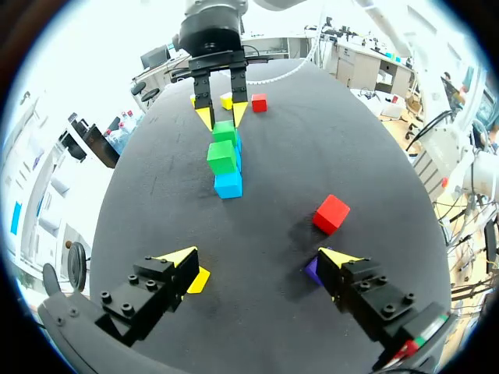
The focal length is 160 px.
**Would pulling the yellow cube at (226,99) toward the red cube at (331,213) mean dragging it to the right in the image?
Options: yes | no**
yes

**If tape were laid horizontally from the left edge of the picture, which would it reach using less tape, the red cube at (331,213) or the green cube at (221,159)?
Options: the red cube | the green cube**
the green cube

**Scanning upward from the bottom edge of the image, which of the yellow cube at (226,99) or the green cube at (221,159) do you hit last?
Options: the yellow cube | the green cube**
the yellow cube

